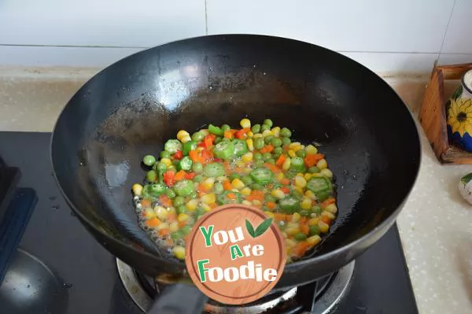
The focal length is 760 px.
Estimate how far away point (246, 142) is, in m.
0.82
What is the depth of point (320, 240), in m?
0.72
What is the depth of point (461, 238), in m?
0.75
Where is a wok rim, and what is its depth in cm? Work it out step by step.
Position in the image: (289, 266)
Edge pixels: (49, 156), (418, 165)
Size in the image = √((418 − 49)² + (165 − 156)²) = 369 px
Physical size ≈ 29.0 cm
Distance from the camera = focal length × physical size ÷ size in the image = 760 × 29.0 ÷ 369 = 59.7 cm
